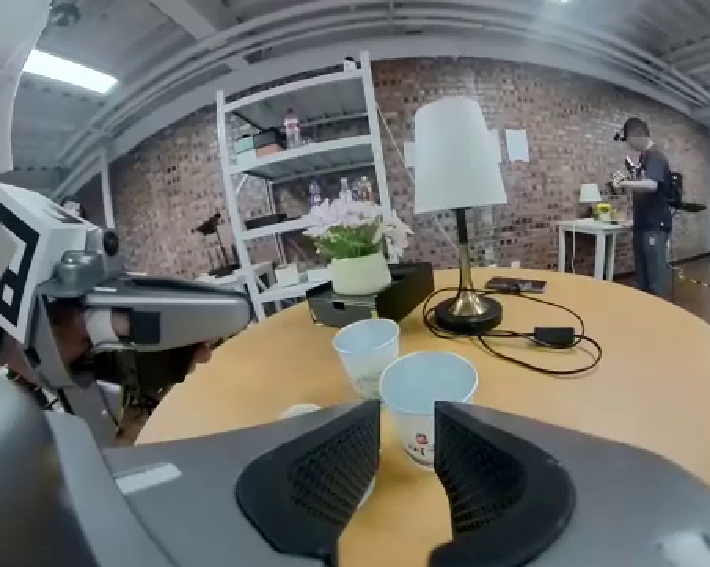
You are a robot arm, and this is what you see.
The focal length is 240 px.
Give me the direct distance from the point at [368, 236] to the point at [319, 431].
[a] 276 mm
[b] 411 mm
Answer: [b] 411 mm
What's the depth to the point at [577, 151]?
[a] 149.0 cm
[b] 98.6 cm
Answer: [a] 149.0 cm
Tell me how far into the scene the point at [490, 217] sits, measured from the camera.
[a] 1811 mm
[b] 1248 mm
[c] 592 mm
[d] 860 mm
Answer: [a] 1811 mm
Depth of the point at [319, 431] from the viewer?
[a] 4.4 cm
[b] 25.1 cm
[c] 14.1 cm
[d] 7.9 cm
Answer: [d] 7.9 cm
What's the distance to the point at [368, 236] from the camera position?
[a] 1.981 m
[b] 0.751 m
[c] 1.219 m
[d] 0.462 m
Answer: [d] 0.462 m
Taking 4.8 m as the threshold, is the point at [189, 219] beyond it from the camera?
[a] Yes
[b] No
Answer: [b] No
